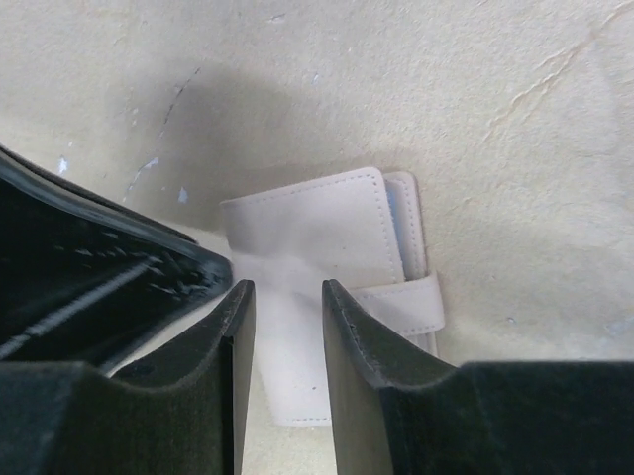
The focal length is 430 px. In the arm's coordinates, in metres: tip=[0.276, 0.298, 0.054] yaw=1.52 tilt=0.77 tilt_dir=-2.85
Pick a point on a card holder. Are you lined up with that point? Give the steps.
Card holder: pixel (320, 230)
Going straight down, the gripper lands at: (310, 269)
Gap right in the picture ≈ 0.004 m
Gap up in the picture ≈ 0.016 m
Picture right, in the arm's axes = (cos(yaw), sin(yaw)) = (cos(1.52), sin(1.52)) = (0.051, 0.999)
Picture up, in the arm's axes = (-sin(yaw), cos(yaw)) = (-0.999, 0.051)
Move = gap right * picture right + gap up * picture up = 0.004 * (0.051, 0.999) + 0.016 * (-0.999, 0.051) = (-0.016, 0.005) m
New position = tip + move = (0.276, 0.298) + (-0.016, 0.005) = (0.260, 0.303) m
Distance to move = sqrt((-0.016)^2 + 0.005^2) = 0.017 m
Lined up (within 0.02 m)? 0.017 < 0.02, so yes
